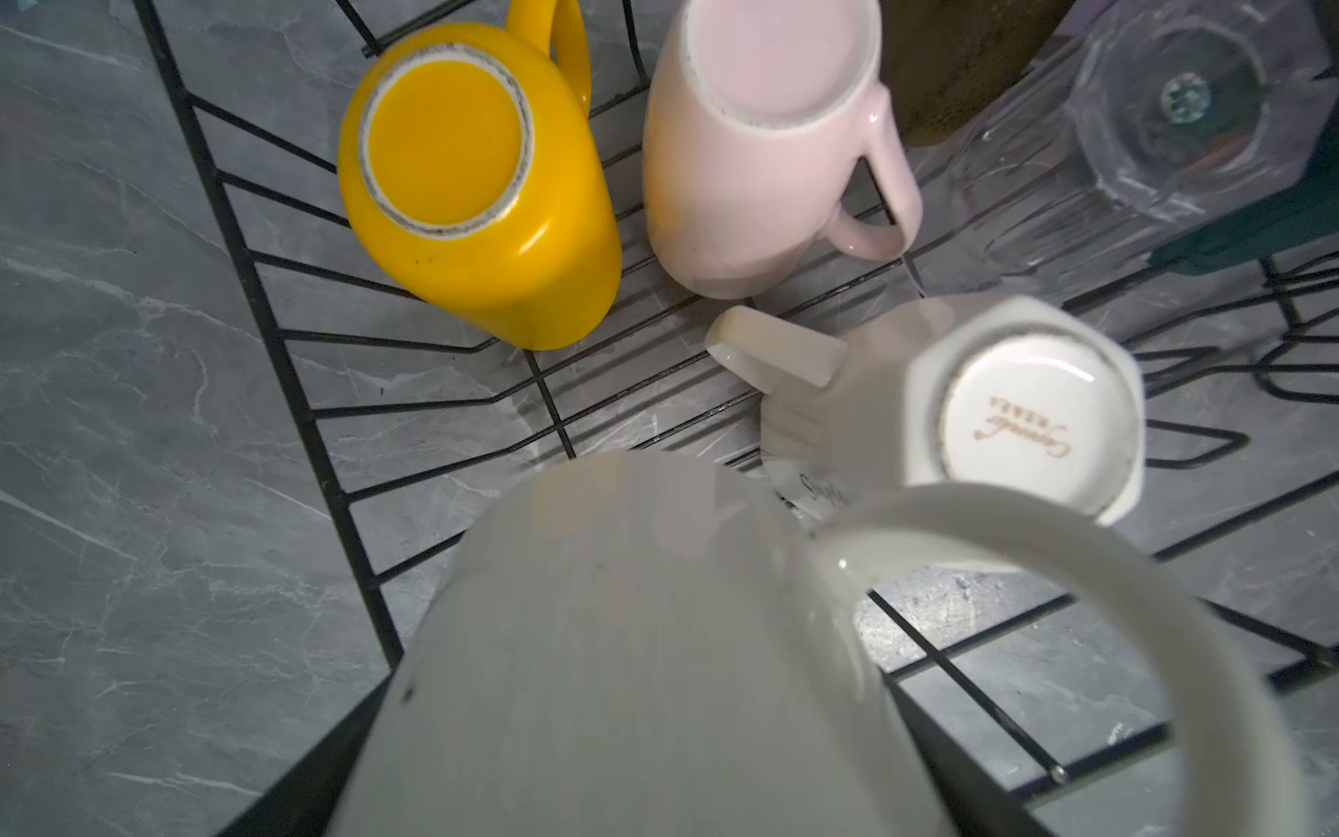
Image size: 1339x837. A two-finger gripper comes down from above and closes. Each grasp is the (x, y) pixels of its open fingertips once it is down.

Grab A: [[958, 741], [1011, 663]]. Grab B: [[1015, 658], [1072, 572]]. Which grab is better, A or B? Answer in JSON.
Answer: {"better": "A", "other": "misses"}

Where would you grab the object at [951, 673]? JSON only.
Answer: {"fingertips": [[954, 723], [992, 664]]}

